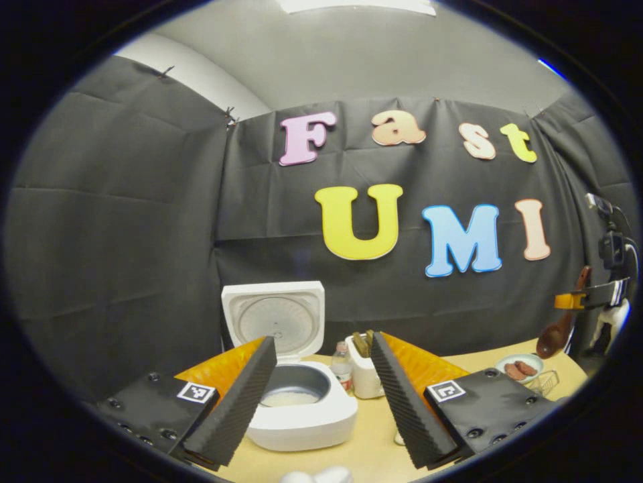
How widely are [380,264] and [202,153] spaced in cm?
112.3

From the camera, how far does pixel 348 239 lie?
2.945ft

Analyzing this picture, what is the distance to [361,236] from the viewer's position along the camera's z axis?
89.6 centimetres

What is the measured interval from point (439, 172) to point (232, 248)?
1078 millimetres

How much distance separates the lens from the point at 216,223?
3.487 ft

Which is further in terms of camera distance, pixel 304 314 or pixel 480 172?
pixel 480 172

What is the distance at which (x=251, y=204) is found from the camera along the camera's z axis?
3.387 feet

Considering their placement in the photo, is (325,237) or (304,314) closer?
(304,314)

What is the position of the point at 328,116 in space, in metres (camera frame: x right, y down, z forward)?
(0.038, -0.789, 1.001)

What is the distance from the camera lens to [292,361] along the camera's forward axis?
0.566 metres

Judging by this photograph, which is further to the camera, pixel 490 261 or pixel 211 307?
pixel 211 307

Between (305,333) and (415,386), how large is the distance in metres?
0.569

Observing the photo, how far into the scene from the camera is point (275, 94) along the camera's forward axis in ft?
7.545

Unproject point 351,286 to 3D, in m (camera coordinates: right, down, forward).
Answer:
(0.128, 0.217, 0.894)

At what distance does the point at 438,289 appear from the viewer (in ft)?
2.648

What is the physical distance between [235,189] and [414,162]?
920mm

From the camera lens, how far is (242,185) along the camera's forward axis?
1.061 meters

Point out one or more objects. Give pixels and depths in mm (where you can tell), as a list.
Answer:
- white toaster (365, 372): 509 mm
- small wire holder (539, 382)
- dark wooden spoon (556, 335)
- wooden table (482, 359): 586 mm
- white rice cooker (301, 416)
